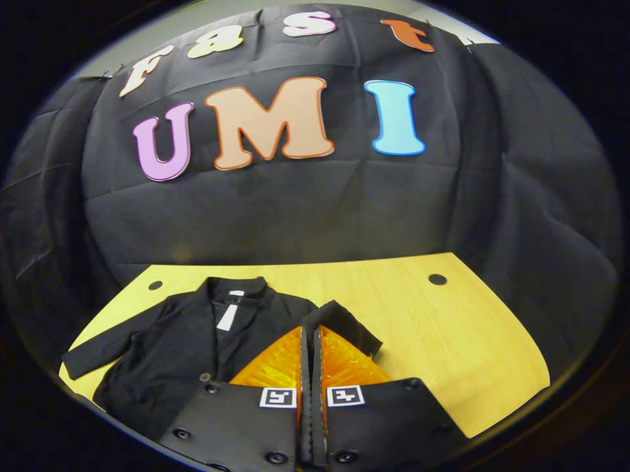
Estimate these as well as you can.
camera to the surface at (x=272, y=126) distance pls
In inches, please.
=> 21.3 in from the camera.
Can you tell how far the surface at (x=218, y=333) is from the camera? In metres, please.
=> Roughly 0.373 m from the viewpoint.
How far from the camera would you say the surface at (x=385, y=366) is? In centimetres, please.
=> Depth: 27.3 cm.
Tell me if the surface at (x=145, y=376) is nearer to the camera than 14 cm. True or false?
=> false
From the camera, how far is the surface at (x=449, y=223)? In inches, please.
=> About 24.9 in.
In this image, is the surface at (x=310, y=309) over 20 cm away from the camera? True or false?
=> true
